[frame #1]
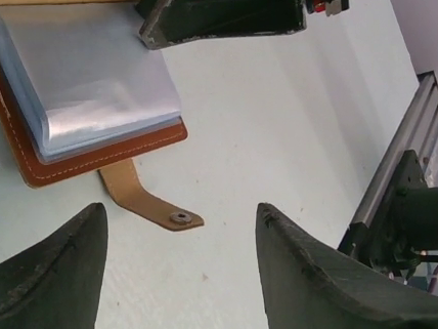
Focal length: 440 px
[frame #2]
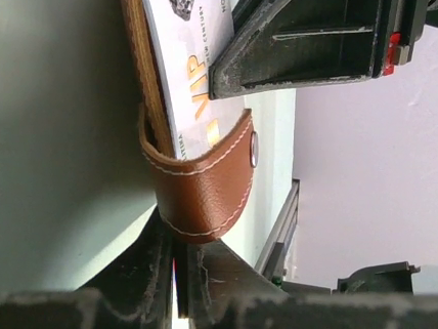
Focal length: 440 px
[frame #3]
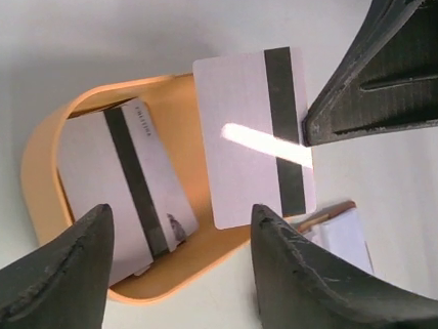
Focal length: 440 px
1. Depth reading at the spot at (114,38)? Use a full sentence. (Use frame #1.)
Relative to the camera, the spot at (114,38) sits at a depth of 21.0 centimetres.
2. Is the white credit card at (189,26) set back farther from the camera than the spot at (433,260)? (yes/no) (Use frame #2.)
no
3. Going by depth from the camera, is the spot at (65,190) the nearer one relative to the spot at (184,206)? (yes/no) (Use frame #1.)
yes
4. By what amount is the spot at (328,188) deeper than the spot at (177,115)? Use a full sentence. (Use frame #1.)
From the camera, the spot at (328,188) is more distant than the spot at (177,115) by 14.3 centimetres.
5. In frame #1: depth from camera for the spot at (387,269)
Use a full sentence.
The distance between the lens and the spot at (387,269) is 41.6 centimetres.
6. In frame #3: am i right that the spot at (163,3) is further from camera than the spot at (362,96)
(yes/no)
yes
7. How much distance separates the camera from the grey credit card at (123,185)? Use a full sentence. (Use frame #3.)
The depth of the grey credit card at (123,185) is 23.0 centimetres.
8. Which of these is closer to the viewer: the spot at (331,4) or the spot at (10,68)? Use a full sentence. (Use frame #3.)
For the spot at (331,4) versus the spot at (10,68), closer to the camera is the spot at (10,68).
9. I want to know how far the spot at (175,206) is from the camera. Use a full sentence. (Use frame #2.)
By my estimate, the spot at (175,206) is 10.7 centimetres from the camera.
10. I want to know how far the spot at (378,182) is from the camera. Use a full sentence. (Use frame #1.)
The estimated depth of the spot at (378,182) from the camera is 45.9 centimetres.
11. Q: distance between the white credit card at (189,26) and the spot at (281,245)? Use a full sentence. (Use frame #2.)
Measured point to point, the white credit card at (189,26) and the spot at (281,245) are 41.5 centimetres apart.
